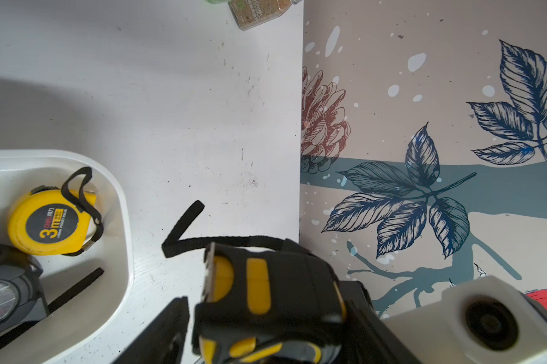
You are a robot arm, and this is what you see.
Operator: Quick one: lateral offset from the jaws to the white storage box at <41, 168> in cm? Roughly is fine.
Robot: 21 cm to the left
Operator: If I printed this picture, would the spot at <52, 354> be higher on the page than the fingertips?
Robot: nope
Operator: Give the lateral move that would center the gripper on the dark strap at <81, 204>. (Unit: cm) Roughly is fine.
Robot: 17 cm to the left
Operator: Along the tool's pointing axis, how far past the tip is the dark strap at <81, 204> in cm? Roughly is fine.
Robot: 11 cm
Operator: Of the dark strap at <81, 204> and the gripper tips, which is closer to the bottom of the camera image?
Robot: the gripper tips
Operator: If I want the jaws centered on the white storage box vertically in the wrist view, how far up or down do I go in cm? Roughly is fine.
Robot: 1 cm up
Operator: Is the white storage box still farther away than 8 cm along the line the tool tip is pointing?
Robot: yep
